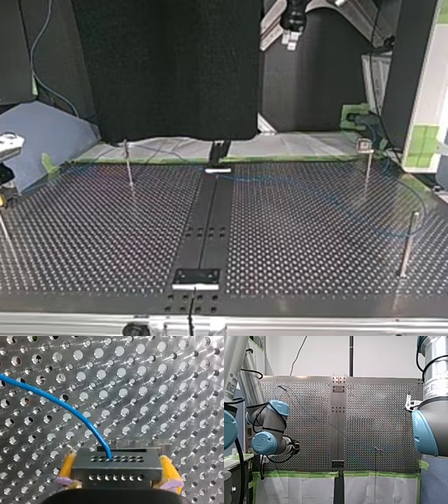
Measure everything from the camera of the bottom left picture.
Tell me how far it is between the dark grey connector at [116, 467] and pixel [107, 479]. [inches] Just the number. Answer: 0.3
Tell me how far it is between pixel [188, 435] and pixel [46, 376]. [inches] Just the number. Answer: 6.0
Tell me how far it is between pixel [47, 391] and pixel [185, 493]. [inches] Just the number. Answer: 7.2
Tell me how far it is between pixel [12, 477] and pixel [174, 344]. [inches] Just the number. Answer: 8.5
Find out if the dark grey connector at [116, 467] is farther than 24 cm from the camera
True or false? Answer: False.
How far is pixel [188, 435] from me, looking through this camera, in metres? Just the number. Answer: 0.253
